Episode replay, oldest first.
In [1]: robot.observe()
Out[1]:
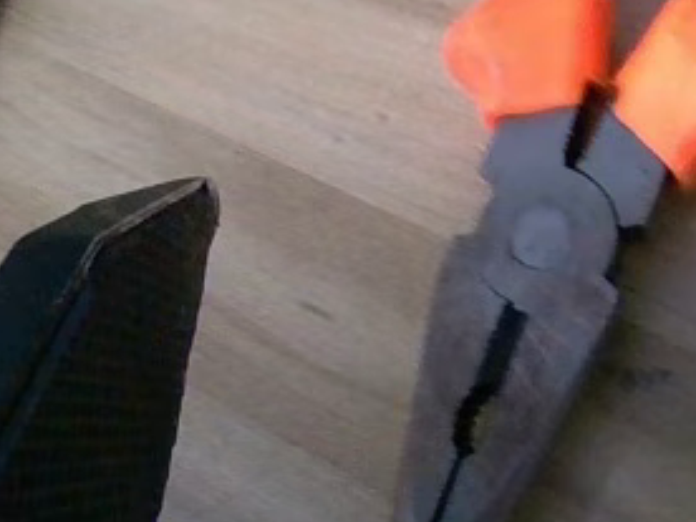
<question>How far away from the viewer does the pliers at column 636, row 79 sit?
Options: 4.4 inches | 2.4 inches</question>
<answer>4.4 inches</answer>
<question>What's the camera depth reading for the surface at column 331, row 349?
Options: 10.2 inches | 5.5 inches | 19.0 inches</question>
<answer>5.5 inches</answer>
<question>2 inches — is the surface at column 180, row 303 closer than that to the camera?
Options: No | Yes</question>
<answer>No</answer>
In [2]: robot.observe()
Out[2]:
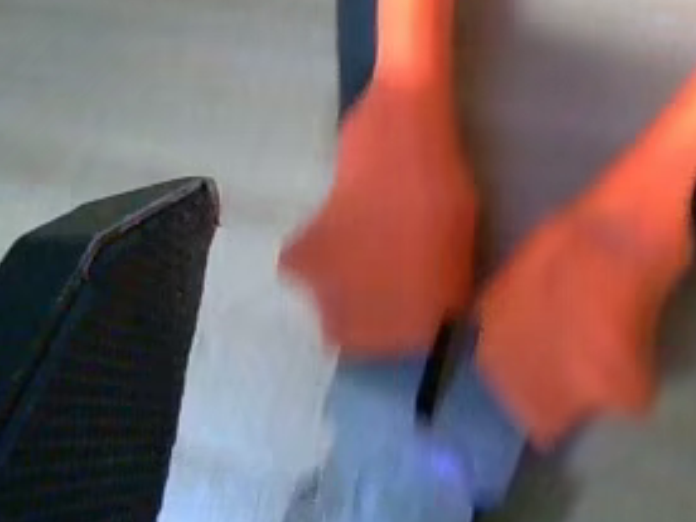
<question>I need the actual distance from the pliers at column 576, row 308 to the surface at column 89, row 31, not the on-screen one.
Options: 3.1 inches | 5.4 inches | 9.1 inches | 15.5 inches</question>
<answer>3.1 inches</answer>
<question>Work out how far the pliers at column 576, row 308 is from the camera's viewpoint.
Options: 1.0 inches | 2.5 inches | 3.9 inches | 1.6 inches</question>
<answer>3.9 inches</answer>
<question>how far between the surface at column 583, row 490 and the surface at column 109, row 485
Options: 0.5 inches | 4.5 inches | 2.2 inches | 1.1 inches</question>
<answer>2.2 inches</answer>
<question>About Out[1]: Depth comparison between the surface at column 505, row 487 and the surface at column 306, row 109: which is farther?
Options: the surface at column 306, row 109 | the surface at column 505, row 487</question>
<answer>the surface at column 306, row 109</answer>
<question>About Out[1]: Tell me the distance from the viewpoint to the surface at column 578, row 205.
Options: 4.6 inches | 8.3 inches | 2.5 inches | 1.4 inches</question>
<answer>4.6 inches</answer>
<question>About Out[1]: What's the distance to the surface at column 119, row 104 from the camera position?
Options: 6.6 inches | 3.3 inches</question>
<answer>6.6 inches</answer>
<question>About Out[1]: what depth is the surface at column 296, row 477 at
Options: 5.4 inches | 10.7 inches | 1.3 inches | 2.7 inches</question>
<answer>5.4 inches</answer>
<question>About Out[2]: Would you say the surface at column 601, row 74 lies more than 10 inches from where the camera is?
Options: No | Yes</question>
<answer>No</answer>
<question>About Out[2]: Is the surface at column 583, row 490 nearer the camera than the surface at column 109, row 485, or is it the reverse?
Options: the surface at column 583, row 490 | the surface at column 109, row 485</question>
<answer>the surface at column 109, row 485</answer>
